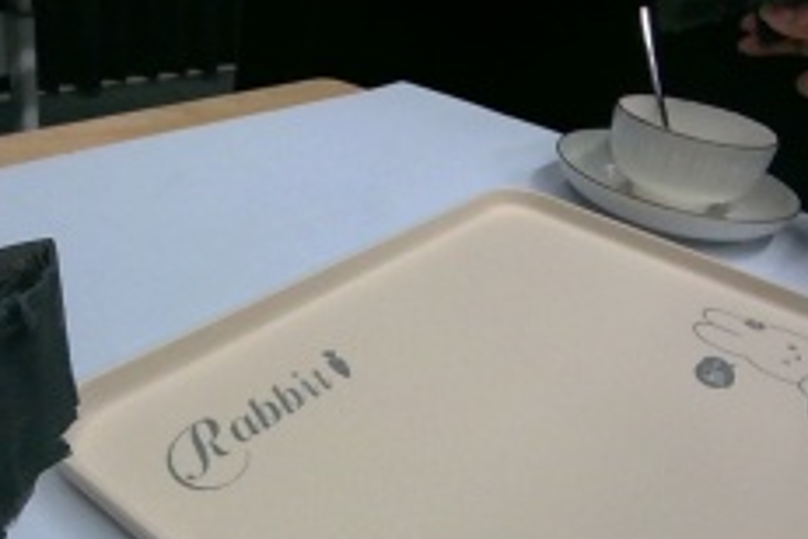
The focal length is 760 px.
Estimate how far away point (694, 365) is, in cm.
38.1
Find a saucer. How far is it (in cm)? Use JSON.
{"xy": [743, 218], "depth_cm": 51.7}
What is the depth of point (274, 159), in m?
0.561
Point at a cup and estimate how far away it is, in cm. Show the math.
Pixel: (694, 162)
Edge pixels: (611, 135), (763, 174)
Apparent size = sqrt((763 - 611)^2 + (174 - 135)^2) = 157 px
Real size: about 10.5 cm
Depth = focal length * real size / apparent size = 760 * 10.5 / 157 = 50.8 cm
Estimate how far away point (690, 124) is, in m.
0.594
